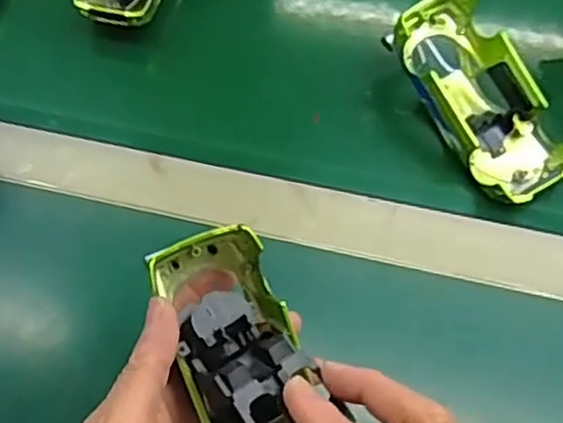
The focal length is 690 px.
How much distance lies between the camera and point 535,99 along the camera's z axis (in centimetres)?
45.4

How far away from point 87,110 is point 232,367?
0.877ft

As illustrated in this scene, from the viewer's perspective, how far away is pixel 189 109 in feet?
1.654

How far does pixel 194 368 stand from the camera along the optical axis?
0.287m

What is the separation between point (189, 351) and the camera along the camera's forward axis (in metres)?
0.286

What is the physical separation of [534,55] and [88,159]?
0.305 m

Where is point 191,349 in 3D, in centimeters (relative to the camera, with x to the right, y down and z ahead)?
(-3.9, 5.9, 28.7)

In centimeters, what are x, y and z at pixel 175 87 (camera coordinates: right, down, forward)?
(-7.9, -8.7, 50.9)

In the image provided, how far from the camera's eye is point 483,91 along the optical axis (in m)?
0.479

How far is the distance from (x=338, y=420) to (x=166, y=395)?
0.245ft

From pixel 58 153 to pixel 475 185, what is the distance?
0.838ft

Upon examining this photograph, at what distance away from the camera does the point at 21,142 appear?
419 millimetres

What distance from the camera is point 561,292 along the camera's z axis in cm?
42.7

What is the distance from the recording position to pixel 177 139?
0.491 metres

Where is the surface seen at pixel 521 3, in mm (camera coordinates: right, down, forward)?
(227, -196, 768)

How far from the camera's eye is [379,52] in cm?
49.3
